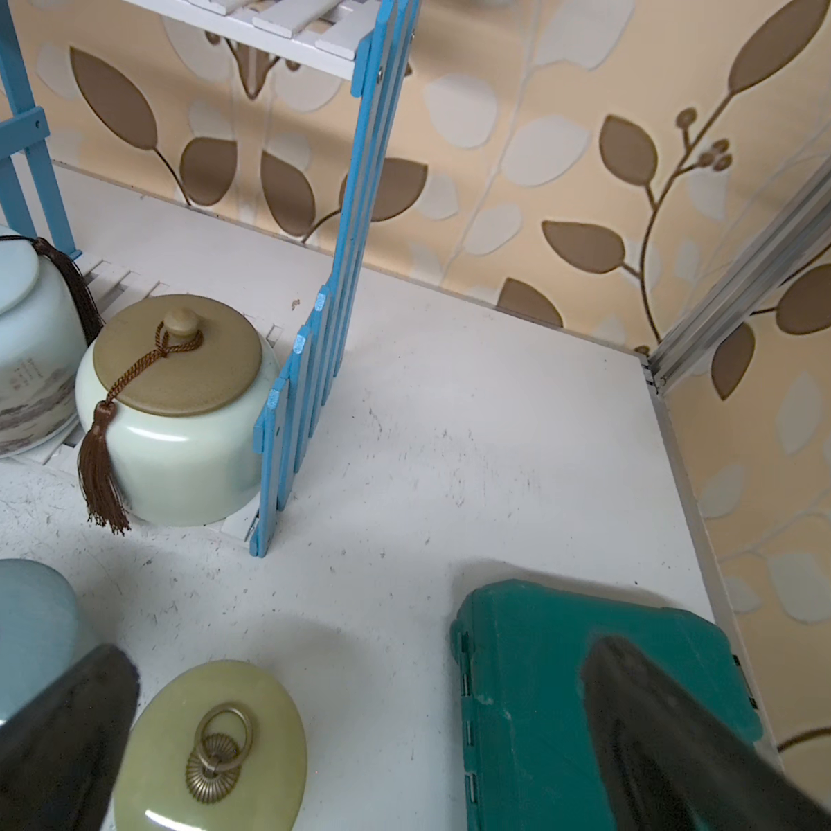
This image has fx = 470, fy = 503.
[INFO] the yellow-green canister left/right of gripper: left
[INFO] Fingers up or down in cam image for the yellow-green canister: down
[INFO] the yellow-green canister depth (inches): 8
